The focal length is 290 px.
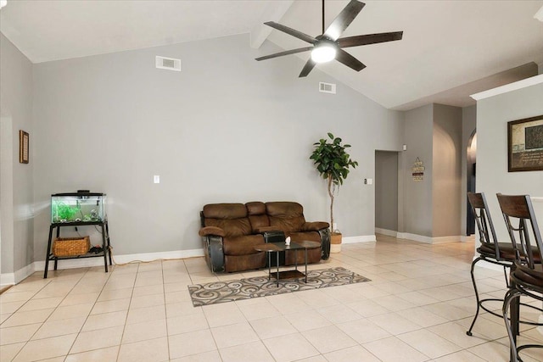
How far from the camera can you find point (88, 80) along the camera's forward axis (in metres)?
4.54

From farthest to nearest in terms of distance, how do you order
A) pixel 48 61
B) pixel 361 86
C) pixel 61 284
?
pixel 361 86 > pixel 48 61 > pixel 61 284

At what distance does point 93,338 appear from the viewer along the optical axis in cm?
239

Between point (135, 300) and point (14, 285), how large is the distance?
69.4 inches

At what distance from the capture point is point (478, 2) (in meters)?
3.70

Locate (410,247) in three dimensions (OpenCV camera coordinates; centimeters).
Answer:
(277, 134, 587)

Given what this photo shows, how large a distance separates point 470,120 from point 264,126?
4638mm

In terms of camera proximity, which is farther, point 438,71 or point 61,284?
point 438,71

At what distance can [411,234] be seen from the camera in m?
6.79

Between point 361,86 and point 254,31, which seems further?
point 361,86

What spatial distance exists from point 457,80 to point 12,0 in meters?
6.30

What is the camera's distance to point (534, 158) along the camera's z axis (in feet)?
12.9

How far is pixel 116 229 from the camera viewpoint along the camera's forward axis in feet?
15.3

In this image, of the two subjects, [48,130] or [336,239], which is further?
[336,239]

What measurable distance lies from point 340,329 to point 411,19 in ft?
14.0

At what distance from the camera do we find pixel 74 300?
126 inches

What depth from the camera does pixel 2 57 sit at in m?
3.52

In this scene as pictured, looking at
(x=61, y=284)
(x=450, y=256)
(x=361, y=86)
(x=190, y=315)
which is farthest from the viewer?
(x=361, y=86)

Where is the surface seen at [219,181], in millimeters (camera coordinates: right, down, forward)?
(-939, 0, 5281)

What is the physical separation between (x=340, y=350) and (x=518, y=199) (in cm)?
157

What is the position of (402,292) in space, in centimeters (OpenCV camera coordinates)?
(152, 130, 341)

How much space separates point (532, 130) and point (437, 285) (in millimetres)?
2466

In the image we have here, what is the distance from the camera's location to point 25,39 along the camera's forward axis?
12.3ft
